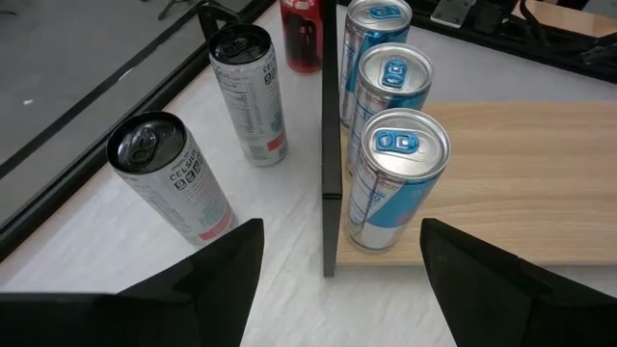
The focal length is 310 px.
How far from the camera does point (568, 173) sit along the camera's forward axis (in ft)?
1.05

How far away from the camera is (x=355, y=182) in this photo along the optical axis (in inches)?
8.36

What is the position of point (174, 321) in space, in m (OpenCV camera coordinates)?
(-0.023, 0.024, 0.051)

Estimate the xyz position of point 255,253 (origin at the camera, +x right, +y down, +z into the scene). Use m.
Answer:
(-0.017, 0.023, 0.094)

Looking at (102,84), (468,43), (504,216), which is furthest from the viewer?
(102,84)

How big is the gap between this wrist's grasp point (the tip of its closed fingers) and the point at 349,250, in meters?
0.18

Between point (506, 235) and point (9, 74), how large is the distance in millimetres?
2448

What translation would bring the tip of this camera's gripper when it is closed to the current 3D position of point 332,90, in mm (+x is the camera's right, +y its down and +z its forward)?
(3, -75, 93)

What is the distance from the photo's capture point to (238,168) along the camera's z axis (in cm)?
38.6

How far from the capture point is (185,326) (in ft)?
0.18

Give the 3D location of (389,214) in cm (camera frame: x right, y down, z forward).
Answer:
(5.3, 2.6, 20.9)

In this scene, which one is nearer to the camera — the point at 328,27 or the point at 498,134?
the point at 328,27

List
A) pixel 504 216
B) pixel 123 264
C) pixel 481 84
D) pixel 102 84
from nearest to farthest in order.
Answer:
1. pixel 504 216
2. pixel 123 264
3. pixel 481 84
4. pixel 102 84

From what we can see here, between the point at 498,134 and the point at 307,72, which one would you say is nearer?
the point at 498,134

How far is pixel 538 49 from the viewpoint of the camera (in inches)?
18.44

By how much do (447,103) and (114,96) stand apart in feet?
5.82

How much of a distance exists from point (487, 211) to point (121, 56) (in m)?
2.10

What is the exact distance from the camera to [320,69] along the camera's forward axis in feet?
1.54

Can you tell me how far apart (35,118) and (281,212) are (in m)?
1.86

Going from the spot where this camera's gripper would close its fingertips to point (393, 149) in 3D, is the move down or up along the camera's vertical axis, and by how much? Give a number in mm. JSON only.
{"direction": "up", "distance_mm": 34}

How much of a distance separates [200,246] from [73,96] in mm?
1821

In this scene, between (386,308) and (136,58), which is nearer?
(386,308)

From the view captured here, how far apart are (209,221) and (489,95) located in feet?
1.34

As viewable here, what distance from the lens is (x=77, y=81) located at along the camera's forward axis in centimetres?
169.7

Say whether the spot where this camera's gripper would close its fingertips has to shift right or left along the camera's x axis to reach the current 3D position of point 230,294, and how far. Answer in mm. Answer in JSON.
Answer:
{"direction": "left", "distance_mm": 29}

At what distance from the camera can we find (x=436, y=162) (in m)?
0.17

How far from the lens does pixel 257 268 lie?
9.7cm
